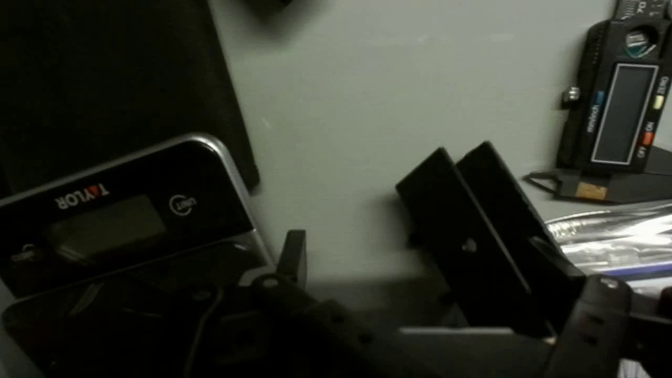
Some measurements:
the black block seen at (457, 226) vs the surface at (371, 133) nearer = the black block seen at (457, 226)
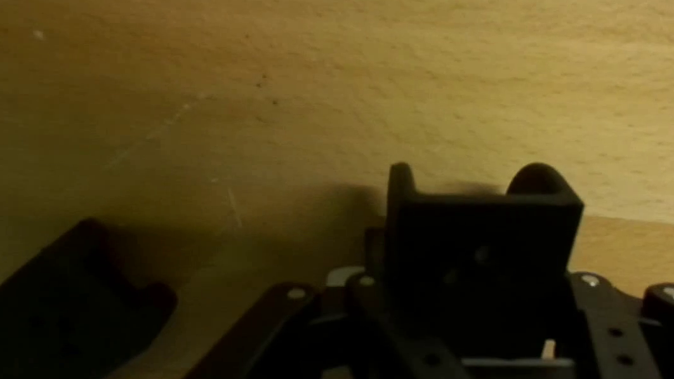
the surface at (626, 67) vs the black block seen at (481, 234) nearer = the black block seen at (481, 234)
